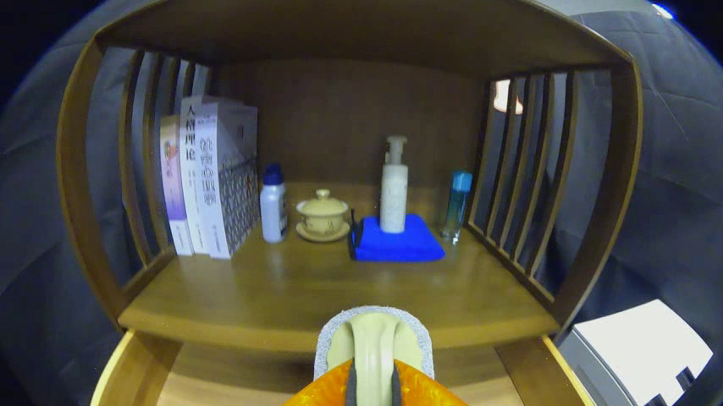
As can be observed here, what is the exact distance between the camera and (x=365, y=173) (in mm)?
524

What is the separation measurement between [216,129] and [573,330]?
71.4 centimetres

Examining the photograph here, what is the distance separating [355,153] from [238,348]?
0.411m

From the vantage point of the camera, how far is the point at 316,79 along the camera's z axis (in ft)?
1.506

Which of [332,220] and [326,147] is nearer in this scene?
[332,220]

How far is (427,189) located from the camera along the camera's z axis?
0.543 m

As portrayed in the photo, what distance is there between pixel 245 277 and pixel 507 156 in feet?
1.469

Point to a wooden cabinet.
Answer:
[77,183]

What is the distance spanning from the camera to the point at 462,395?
24.8 cm

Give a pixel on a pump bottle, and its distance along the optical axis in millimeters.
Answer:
(395,183), 445 millimeters

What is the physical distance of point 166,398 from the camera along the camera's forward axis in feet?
0.635

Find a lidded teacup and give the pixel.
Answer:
[324, 215]

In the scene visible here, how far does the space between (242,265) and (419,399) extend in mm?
331

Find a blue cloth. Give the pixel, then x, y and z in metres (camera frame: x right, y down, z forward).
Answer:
(400, 244), at (0.059, 0.070, 0.410)

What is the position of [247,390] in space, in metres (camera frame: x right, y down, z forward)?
(-0.147, 0.255, 0.244)

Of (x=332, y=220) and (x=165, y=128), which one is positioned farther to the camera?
(x=332, y=220)

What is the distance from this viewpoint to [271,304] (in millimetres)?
277

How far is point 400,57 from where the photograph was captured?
0.418 m

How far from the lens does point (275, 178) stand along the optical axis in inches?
15.66

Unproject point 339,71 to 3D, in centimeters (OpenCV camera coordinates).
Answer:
(-4.3, -28.0, 45.6)

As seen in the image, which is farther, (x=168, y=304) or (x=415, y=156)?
(x=415, y=156)
